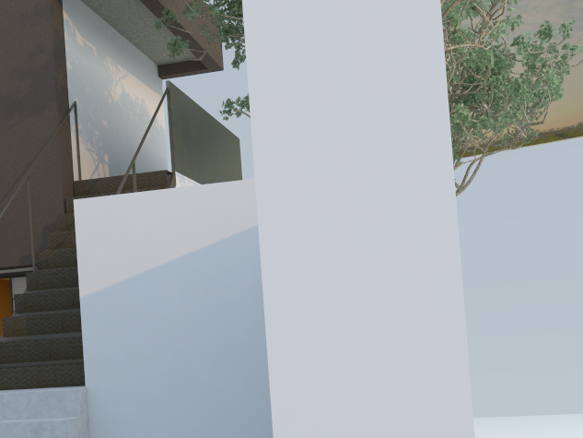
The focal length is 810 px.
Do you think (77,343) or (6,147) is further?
(6,147)

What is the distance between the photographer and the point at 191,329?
245 inches

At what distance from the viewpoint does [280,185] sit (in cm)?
206

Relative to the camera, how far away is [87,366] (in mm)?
6353

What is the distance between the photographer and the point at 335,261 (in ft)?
6.60

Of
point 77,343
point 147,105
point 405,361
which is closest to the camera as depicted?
point 405,361

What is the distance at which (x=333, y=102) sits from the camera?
6.75 feet

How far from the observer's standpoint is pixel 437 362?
1.94 metres

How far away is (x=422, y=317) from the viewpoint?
1956mm

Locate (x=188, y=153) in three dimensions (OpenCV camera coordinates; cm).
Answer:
(-123, -77, 973)

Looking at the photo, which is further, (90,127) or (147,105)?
(147,105)

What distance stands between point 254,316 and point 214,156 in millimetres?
5027

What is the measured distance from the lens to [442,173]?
1986 millimetres

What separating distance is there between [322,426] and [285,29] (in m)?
0.99

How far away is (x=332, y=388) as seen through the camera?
6.48 ft

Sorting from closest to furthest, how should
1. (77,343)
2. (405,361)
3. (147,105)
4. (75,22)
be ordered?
(405,361)
(77,343)
(75,22)
(147,105)

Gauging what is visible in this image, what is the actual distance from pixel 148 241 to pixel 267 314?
14.7 feet

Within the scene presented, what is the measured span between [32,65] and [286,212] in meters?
7.80

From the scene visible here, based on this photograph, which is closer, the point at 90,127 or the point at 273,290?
the point at 273,290

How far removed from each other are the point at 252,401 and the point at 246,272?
983mm

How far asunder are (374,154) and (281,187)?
0.79 ft

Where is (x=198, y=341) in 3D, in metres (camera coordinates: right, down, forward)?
(-0.72, 0.94, 6.20)

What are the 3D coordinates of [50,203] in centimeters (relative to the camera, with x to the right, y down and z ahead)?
(-266, -18, 889)
